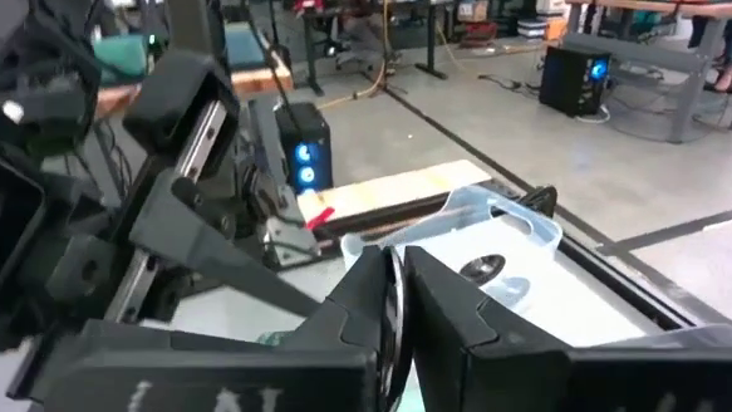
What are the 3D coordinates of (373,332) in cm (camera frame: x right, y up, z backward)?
(0.1, -2.0, -6.4)

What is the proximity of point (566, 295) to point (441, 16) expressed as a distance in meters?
5.137

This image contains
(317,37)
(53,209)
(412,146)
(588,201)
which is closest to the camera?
(53,209)

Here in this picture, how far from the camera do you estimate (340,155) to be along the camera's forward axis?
2854 mm

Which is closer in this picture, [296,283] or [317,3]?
[296,283]

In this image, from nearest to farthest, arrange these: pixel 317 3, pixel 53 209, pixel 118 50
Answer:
pixel 53 209
pixel 118 50
pixel 317 3

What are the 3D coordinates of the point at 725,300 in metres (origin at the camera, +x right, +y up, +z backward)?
(1.365, -0.361, -1.550)

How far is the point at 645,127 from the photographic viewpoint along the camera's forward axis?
2959 millimetres

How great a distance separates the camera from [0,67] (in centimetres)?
17.1

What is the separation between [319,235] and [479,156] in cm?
239.8

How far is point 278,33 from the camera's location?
4092mm

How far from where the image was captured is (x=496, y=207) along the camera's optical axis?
1.611ft

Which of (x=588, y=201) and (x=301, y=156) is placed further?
(x=588, y=201)

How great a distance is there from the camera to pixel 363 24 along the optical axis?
14.434 feet

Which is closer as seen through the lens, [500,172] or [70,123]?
[70,123]

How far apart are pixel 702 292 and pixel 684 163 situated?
49.46 inches

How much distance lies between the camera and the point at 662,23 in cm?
333.9

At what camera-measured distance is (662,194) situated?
7.277ft

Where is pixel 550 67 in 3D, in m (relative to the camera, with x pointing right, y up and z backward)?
(1.520, 1.144, -3.328)

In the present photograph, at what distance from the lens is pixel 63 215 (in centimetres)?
14.0

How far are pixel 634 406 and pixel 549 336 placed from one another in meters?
0.028

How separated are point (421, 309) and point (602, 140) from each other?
3244 mm

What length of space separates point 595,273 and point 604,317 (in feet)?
0.208
